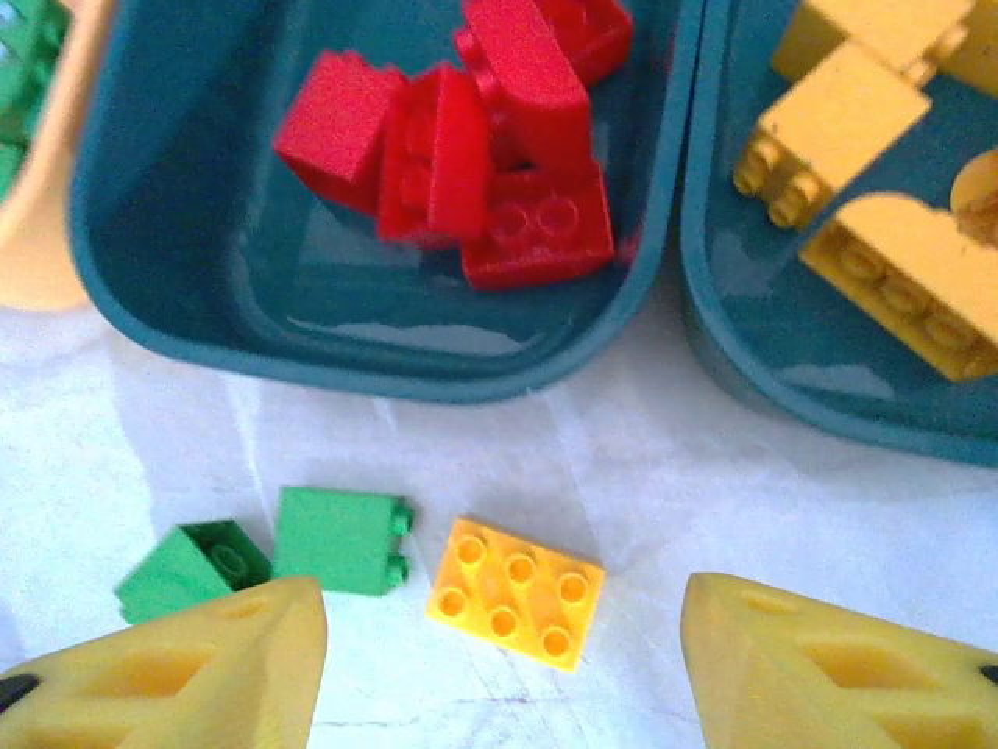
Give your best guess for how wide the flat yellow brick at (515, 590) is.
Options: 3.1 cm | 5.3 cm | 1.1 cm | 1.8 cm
3.1 cm
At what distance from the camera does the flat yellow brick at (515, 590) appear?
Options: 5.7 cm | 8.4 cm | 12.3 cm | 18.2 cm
18.2 cm
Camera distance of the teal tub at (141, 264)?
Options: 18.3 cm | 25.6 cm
18.3 cm
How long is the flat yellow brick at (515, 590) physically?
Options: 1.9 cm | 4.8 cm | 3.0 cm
4.8 cm
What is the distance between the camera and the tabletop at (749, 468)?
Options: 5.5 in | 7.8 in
7.8 in
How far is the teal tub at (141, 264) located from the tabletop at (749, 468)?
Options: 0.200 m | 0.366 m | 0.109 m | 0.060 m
0.200 m
